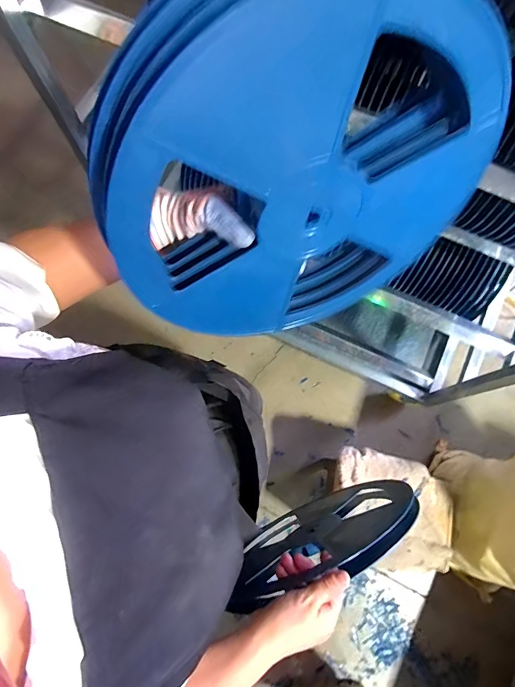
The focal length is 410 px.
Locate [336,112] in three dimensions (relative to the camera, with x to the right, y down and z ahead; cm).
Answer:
(5.3, -15.4, 27.1)

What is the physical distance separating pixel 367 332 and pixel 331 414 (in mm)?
302

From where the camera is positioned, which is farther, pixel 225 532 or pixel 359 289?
pixel 359 289

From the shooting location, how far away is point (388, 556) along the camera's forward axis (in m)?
1.029

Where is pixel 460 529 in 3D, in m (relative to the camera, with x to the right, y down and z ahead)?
(0.532, 0.487, 1.063)

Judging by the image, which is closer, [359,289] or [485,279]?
[359,289]

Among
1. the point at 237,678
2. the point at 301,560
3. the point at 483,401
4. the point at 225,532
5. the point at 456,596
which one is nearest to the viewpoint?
the point at 225,532

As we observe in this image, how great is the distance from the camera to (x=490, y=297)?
3.459 feet

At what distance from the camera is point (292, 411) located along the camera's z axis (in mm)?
1392

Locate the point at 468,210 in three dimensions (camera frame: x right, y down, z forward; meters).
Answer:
(0.406, -0.257, 0.783)

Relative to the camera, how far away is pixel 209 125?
0.255 meters

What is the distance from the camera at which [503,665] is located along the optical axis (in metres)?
1.121

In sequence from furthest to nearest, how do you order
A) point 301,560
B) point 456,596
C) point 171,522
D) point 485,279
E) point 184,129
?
point 456,596 → point 485,279 → point 301,560 → point 171,522 → point 184,129

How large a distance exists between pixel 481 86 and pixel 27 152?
168.9 cm

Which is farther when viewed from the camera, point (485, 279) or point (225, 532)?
point (485, 279)

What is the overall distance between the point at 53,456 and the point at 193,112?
0.216 metres

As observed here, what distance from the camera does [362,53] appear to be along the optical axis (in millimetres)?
242

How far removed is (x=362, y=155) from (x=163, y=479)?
0.304 meters

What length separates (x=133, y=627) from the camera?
25.6 cm

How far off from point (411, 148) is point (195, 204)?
7.41 inches

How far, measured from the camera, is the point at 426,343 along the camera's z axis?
1.245 meters

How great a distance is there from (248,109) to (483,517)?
1.098 meters

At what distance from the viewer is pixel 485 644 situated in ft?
3.824
